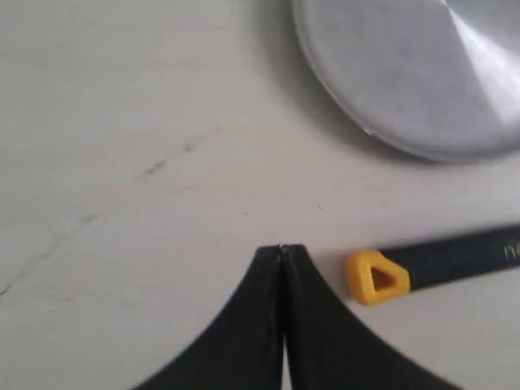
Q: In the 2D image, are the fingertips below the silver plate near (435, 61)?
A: Yes.
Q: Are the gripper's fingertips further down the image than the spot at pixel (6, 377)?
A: No.
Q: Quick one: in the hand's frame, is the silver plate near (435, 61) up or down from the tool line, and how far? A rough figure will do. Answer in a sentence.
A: Jog 3 centimetres up.
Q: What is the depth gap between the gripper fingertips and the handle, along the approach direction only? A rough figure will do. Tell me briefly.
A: Roughly 13 centimetres.
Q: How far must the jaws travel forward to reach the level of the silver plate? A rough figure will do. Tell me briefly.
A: Around 23 centimetres to go.
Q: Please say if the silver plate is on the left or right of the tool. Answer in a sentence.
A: It's right for the silver plate.
